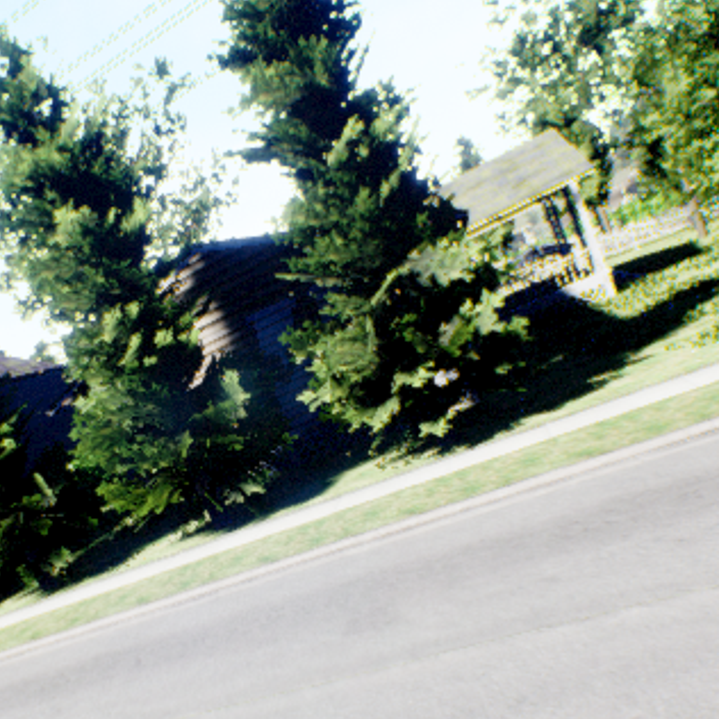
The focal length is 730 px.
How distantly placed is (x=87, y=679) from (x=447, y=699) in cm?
634

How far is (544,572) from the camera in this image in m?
8.12

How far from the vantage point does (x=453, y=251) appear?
47.9 ft

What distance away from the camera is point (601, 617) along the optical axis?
673cm

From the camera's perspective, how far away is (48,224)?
52.3 ft

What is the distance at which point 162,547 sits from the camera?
17.4 meters

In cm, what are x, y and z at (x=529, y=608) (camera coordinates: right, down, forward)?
(164, 251, 739)

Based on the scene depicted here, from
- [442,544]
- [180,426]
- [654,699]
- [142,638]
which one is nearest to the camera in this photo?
[654,699]

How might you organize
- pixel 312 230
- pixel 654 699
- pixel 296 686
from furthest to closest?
pixel 312 230
pixel 296 686
pixel 654 699

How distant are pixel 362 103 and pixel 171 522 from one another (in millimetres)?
11775

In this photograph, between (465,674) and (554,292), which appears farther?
(554,292)

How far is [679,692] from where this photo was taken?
17.5 feet

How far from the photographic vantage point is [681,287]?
2462 cm

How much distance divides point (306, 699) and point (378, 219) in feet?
33.3

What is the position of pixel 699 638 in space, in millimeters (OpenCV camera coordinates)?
(2565, 2190, 5947)

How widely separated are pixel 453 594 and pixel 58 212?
442 inches

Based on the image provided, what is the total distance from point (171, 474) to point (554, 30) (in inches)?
2381

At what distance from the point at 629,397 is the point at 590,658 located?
836 cm

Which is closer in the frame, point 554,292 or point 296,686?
point 296,686

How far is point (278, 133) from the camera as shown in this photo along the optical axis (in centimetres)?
1541

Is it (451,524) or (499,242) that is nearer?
(451,524)

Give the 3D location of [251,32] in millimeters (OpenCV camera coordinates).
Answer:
(-2206, -6036, 14865)

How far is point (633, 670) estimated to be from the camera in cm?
578
